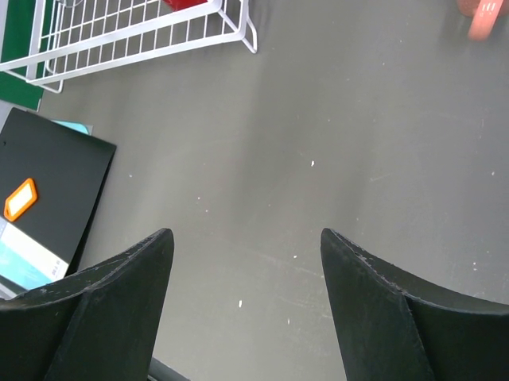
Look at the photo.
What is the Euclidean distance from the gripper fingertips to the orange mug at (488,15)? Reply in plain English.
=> Distance from the fingertips to the orange mug at (488,15): 24.7 centimetres.
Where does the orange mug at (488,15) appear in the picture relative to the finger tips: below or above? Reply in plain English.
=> In the picture, the orange mug at (488,15) is above the finger tips.
